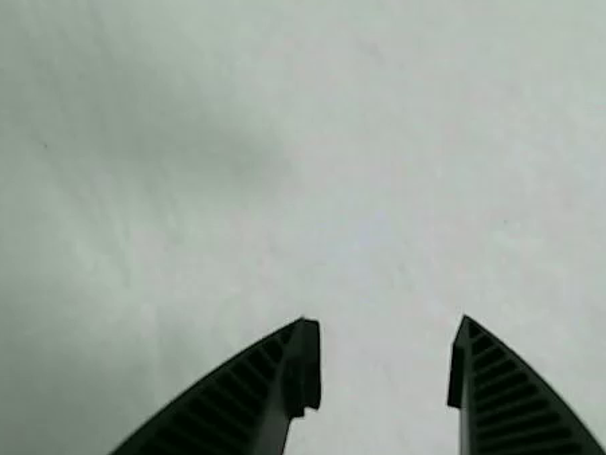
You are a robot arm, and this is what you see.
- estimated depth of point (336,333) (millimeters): 194
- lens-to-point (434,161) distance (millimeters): 172
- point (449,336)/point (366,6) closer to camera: point (366,6)
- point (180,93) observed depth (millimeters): 170
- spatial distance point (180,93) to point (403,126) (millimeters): 62
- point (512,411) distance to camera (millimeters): 95
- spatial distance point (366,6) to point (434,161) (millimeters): 46
